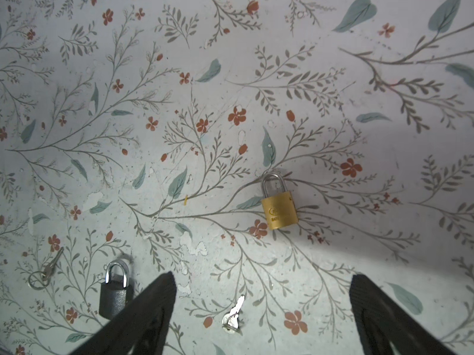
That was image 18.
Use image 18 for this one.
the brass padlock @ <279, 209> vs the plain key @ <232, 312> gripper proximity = brass padlock
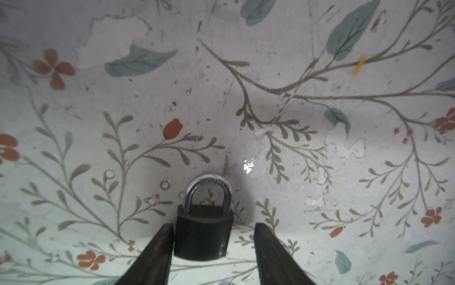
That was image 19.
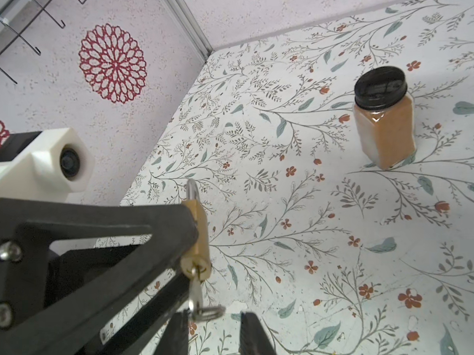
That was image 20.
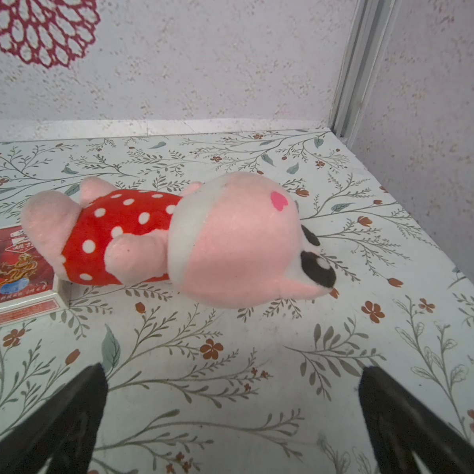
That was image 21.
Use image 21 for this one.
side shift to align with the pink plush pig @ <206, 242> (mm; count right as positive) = -14
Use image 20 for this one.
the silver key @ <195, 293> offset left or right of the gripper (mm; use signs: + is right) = -7
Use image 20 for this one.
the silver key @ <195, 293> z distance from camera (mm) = 105
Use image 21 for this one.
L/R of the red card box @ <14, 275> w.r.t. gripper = left
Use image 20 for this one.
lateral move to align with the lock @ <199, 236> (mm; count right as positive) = -5
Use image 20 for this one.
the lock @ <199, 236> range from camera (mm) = 101
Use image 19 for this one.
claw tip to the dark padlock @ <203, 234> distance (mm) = 11
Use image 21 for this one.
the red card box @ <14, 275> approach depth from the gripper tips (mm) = 104
